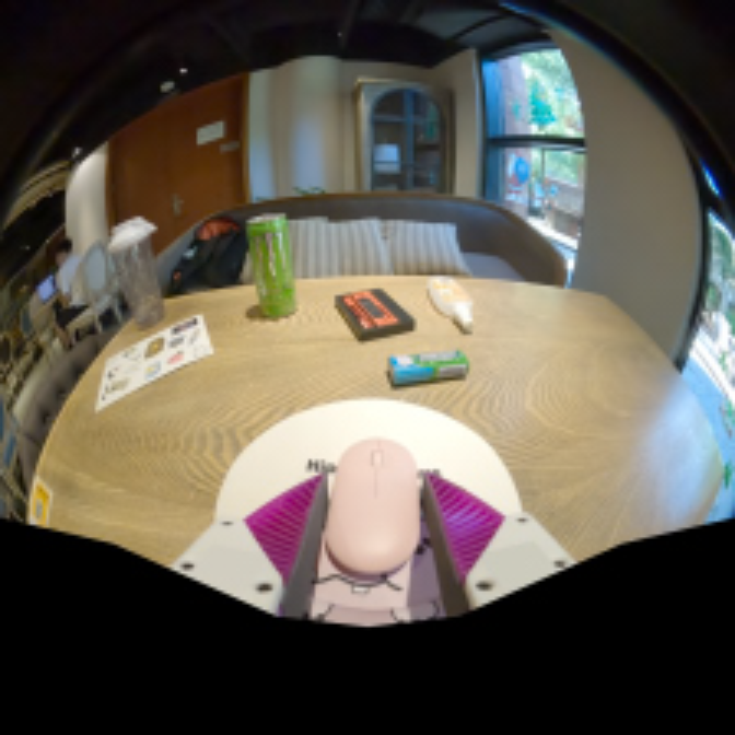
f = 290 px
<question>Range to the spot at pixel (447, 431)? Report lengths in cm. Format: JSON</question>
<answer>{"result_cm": 24}</answer>
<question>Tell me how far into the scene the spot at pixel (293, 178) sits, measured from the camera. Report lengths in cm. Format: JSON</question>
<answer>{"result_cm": 223}</answer>
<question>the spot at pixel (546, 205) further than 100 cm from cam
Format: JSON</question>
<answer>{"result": true}</answer>
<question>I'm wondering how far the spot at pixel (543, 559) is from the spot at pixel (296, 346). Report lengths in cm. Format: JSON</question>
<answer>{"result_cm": 34}</answer>
